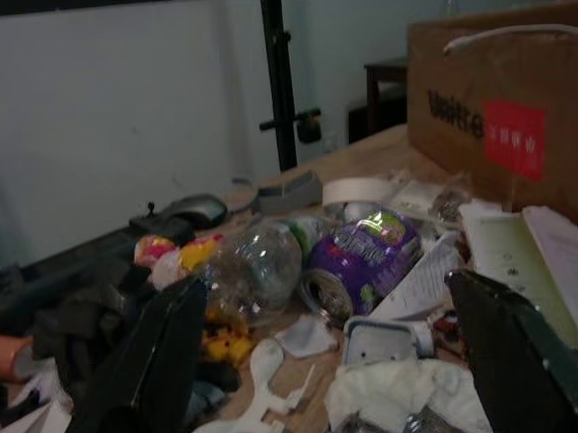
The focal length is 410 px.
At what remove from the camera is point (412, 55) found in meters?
0.602

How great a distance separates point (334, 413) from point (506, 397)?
15.3 centimetres

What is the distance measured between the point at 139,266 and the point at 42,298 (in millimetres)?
129

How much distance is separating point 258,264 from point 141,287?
8.4 cm

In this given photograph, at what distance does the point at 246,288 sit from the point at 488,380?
0.202 meters

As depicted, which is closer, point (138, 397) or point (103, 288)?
point (138, 397)

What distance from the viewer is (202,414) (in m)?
0.253

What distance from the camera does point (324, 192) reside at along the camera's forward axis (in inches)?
17.17

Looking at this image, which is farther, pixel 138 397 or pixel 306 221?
pixel 306 221

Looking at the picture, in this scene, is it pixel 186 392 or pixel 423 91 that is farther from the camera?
pixel 423 91

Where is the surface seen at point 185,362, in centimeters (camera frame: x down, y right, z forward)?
(3.0, -2.2, 8.5)

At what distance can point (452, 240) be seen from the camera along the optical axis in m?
0.311

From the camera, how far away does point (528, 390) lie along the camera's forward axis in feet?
0.236

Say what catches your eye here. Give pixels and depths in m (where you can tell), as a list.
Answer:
- crumpled white tissue [393, 397]: 0.216 m
- purple can [364, 259]: 0.312 m
- clear plastic bottle [251, 270]

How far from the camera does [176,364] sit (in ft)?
0.265

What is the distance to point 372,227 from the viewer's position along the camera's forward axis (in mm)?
332

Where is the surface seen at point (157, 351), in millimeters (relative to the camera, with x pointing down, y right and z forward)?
(24, -23, 73)

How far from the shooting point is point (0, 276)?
0.366 meters
